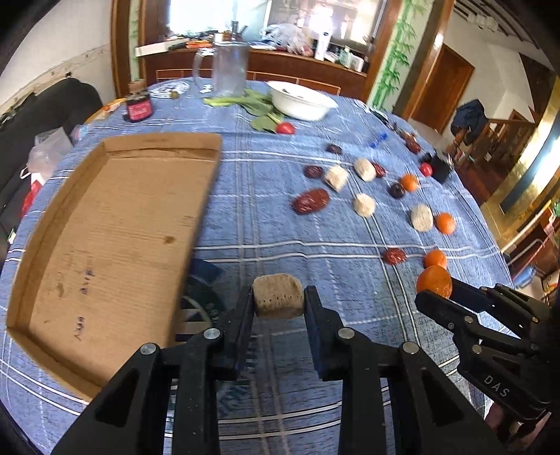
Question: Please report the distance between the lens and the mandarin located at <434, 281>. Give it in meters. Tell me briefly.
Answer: Estimated at 0.13 meters.

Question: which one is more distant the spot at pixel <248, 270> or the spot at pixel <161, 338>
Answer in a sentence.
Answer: The spot at pixel <248, 270>, it's more distant.

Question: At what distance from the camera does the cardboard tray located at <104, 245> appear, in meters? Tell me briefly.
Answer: 0.17 meters or so.

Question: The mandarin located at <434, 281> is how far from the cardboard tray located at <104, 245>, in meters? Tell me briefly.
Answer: Somewhere around 0.30 meters.

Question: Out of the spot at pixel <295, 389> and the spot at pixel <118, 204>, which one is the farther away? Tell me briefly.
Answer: The spot at pixel <118, 204>, I'd say.

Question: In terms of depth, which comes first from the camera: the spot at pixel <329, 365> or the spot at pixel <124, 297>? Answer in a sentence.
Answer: The closer one is the spot at pixel <329, 365>.

